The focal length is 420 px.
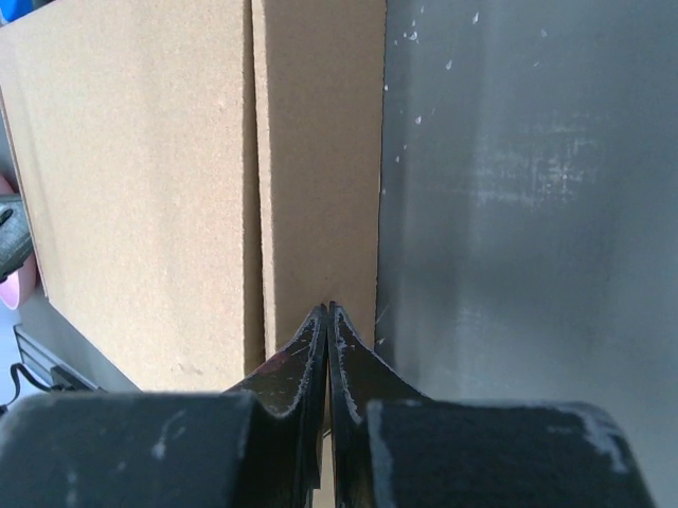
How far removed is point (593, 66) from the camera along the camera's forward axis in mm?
116

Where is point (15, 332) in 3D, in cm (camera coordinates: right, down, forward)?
(-56.0, 13.0, 71.0)

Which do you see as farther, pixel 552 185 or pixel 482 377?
pixel 482 377

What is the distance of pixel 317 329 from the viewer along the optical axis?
0.390 feet

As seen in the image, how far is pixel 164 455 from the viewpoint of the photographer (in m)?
0.030

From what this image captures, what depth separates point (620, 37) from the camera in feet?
0.364

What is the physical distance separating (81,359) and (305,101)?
20.33 inches

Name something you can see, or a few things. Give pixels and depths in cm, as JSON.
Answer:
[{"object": "box", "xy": [138, 191], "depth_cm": 17.2}]

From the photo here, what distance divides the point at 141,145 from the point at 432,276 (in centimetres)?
12.6

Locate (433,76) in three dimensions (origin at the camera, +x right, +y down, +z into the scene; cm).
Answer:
(3.4, -6.4, 14.6)

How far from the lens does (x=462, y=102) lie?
142 mm

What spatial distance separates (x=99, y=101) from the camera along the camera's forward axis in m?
0.182

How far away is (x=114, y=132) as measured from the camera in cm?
17.7

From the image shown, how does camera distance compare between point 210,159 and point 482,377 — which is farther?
point 482,377

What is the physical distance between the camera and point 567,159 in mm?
125

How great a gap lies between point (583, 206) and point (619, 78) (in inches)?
1.42

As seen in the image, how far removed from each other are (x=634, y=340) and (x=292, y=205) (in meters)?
0.112

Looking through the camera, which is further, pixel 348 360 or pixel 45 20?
pixel 45 20
